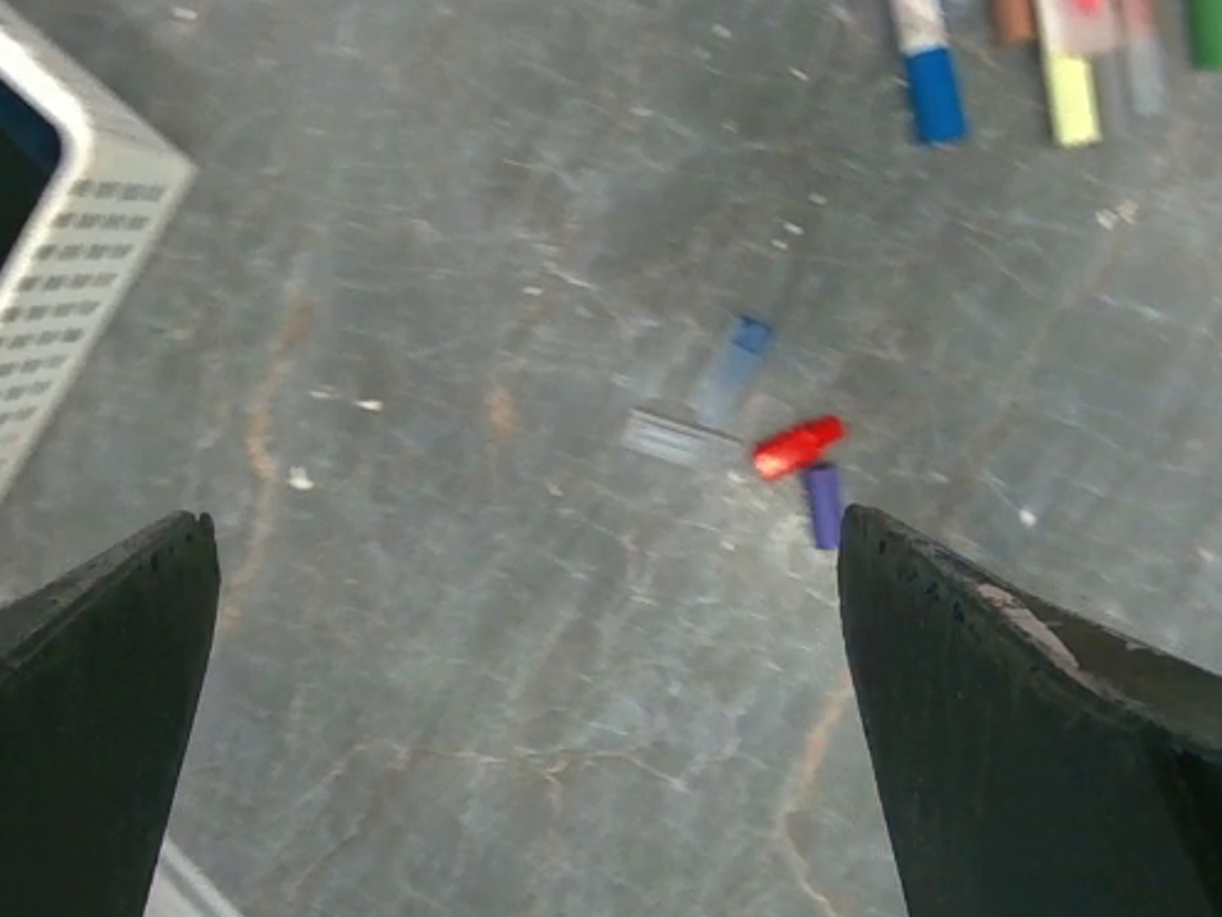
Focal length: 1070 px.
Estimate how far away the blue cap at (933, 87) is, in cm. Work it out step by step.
Real size ≈ 3.1 cm
Opposite edges: (926, 51), (944, 141)
Size in pixels = √((944 - 926)² + (141 - 51)²) = 92 px
Depth = focal length · real size / size in pixels = 1070 · 3.1 / 92 = 36.1 cm
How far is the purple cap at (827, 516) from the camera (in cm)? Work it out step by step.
Real size ≈ 3.1 cm
Opposite edges: (818, 463), (833, 548)
Size in pixels = √((833 - 818)² + (548 - 463)²) = 86 px
Depth = focal length · real size / size in pixels = 1070 · 3.1 / 86 = 38.6 cm
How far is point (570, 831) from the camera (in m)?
0.44
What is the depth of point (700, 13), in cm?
39.3
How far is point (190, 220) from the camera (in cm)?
46.3
